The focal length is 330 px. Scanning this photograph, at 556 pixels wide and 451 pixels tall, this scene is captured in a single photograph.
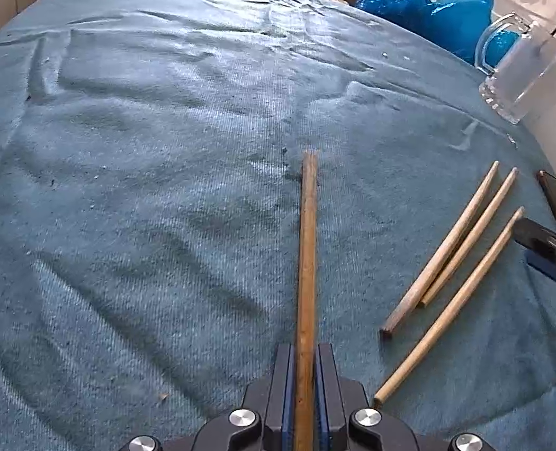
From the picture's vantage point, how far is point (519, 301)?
0.179 metres

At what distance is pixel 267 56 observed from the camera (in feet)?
0.768

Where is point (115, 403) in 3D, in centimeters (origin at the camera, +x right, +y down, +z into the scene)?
(-6.1, 6.1, 9.4)

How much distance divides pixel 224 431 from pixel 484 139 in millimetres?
345

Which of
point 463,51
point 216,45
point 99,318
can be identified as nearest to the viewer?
point 99,318

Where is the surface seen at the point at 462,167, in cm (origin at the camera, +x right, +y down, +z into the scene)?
(15.0, -5.2, 23.5)

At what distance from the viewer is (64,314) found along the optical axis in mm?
104

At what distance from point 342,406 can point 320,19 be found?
0.369 meters

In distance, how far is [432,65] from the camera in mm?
347

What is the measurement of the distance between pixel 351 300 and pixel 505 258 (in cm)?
14.4

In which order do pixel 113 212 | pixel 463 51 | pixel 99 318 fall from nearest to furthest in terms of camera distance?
pixel 99 318, pixel 113 212, pixel 463 51

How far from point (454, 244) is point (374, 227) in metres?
0.059

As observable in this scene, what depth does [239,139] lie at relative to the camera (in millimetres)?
176

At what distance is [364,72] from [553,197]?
25.8cm

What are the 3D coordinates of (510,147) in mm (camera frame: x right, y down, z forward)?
(268, -102, 305)

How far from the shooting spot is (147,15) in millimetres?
235

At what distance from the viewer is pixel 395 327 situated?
0.458ft

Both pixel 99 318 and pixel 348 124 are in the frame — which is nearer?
pixel 99 318

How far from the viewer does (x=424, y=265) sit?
0.549 ft

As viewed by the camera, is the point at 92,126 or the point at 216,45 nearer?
the point at 92,126

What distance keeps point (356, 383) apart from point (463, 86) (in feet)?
1.348

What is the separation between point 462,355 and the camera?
14.3cm
